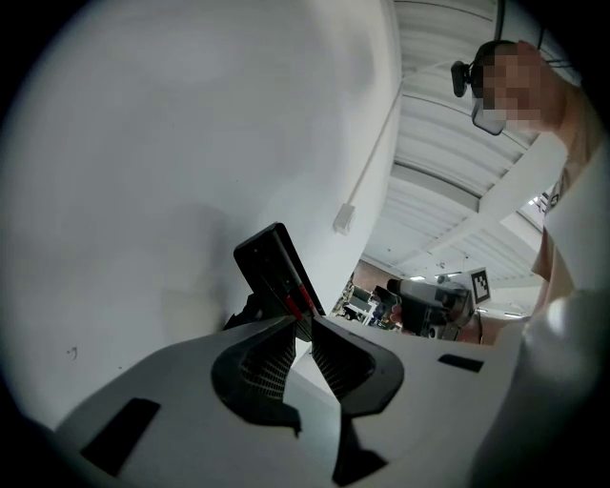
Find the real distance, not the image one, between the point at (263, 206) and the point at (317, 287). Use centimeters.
55.0 cm.
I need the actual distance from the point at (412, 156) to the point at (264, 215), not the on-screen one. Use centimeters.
186.2 cm.
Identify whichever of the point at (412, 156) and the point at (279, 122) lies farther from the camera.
The point at (412, 156).
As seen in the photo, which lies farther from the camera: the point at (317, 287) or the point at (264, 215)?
The point at (317, 287).
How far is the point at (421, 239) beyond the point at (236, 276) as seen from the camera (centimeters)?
246.1 cm.
